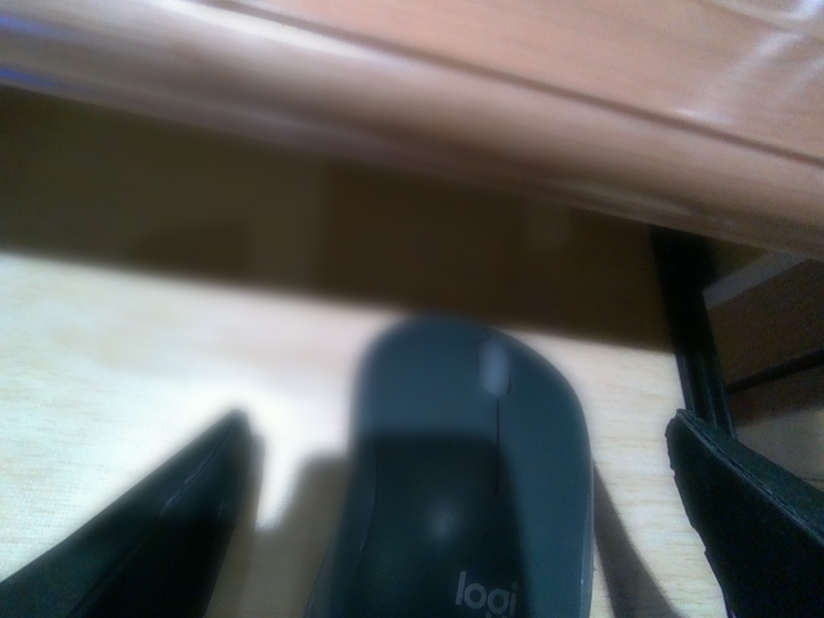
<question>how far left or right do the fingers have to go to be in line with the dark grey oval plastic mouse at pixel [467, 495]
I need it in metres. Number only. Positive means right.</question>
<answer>0.002</answer>
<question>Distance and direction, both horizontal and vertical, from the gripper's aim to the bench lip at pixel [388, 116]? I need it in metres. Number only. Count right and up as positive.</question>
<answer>-0.012, 0.056</answer>
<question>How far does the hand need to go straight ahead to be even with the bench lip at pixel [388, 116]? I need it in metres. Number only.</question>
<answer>0.012</answer>
